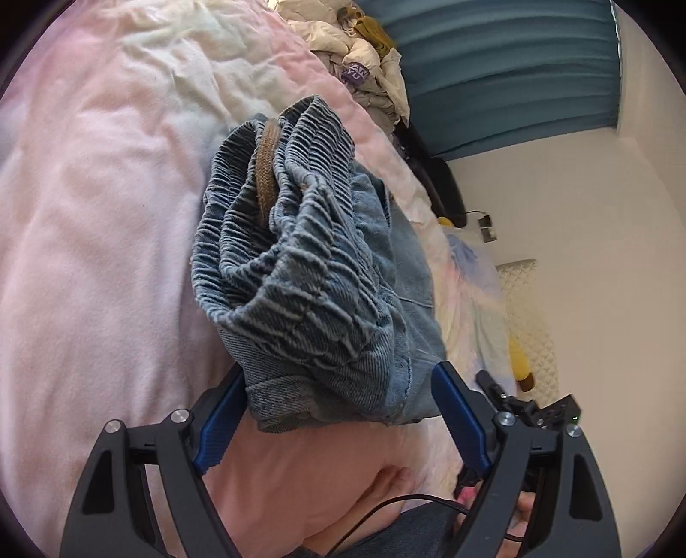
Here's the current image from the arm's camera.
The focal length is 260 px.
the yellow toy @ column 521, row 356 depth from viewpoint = 38 inches
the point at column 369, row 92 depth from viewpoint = 31 inches
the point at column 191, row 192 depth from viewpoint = 6 inches
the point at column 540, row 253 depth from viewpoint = 47 inches
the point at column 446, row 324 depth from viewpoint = 27 inches
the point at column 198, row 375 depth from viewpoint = 5 inches
